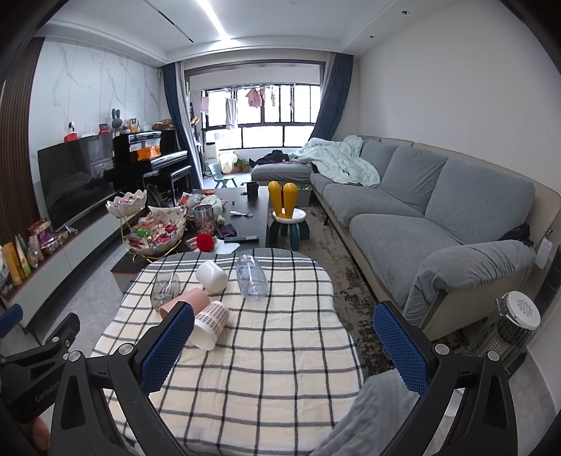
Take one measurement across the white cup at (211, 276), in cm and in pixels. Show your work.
Real size ≈ 8.5 cm
Edges: (199, 266), (225, 288)
Size in the image = √((225 - 199)² + (288 - 266)²) = 34 px
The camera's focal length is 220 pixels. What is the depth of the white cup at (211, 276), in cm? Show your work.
Depth = focal length × real size / size in the image = 220 × 8.5 / 34 = 55.0 cm
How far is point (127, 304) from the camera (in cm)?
45.4
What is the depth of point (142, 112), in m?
2.28
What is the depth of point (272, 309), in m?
0.48
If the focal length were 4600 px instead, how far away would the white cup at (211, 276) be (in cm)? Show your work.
Depth = focal length × real size / size in the image = 4600 × 8.5 / 34 = 1150.0 cm
